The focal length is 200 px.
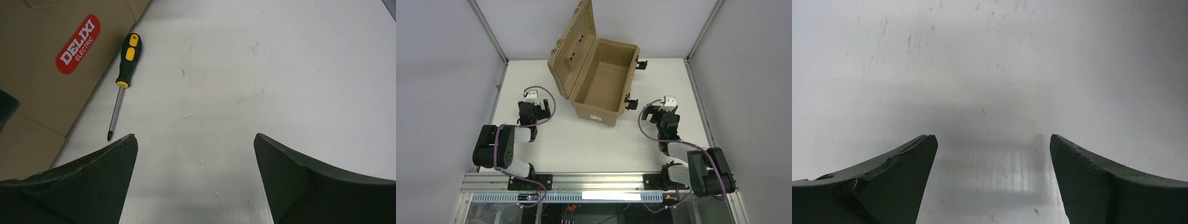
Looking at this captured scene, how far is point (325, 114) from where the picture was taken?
224mm

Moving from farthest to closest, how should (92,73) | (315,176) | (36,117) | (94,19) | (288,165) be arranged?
(92,73) > (94,19) > (36,117) > (288,165) > (315,176)

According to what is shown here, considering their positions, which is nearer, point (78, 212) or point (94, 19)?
point (78, 212)

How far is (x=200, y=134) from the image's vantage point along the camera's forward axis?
0.229 m

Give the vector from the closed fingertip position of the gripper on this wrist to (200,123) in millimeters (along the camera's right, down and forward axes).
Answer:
(5, -7, 86)

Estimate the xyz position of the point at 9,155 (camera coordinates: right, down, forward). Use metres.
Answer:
(-0.168, 0.037, 0.177)

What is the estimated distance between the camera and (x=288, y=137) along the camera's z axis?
217 mm

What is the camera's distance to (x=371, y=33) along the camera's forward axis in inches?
10.54

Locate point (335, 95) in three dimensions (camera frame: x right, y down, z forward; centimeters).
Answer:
(16.1, -2.1, 23.3)

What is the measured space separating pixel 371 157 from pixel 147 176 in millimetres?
228

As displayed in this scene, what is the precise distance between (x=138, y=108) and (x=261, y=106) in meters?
0.151

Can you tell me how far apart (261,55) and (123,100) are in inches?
7.60

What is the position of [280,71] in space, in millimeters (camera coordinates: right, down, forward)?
(104, -54, 256)

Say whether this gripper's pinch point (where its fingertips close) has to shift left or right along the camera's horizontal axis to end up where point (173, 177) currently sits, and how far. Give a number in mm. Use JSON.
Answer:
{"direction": "left", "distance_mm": 25}

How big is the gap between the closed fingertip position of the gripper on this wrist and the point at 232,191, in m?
0.085

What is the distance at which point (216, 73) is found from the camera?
0.264 meters

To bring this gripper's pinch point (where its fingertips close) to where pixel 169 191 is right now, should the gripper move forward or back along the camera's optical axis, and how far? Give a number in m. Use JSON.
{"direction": "forward", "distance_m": 0.055}

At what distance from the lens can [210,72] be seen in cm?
26.6

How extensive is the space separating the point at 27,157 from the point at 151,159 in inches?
4.62

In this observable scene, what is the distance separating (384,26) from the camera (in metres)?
0.270

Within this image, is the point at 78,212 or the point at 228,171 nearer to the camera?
the point at 78,212

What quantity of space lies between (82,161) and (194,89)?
18.0cm

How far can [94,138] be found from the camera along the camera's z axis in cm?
24.1

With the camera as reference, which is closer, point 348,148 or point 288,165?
point 288,165

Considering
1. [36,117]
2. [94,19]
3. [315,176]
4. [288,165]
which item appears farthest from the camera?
[94,19]

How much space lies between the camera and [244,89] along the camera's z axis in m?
0.249

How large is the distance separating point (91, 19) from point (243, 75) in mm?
191
